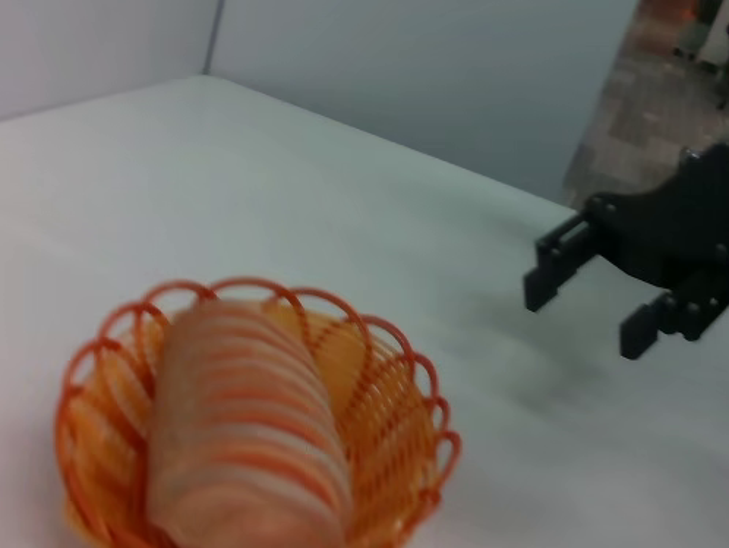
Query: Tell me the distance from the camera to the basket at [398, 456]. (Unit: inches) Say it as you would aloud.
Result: thirteen inches
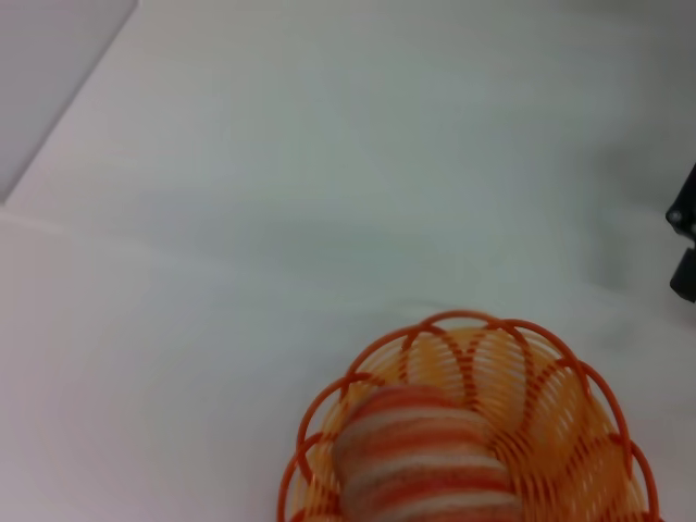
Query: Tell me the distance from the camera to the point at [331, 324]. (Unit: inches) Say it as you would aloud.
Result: thirteen inches
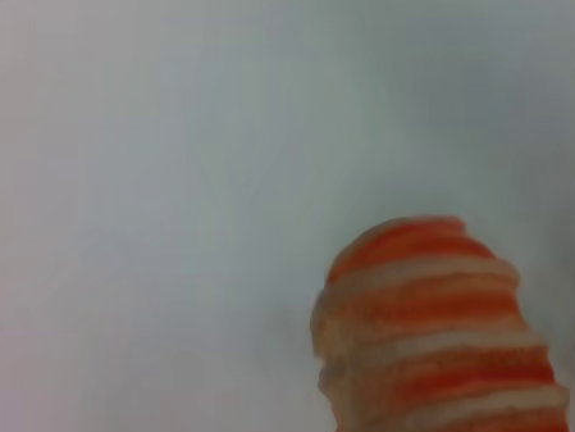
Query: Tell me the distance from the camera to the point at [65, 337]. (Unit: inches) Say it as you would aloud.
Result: ten inches
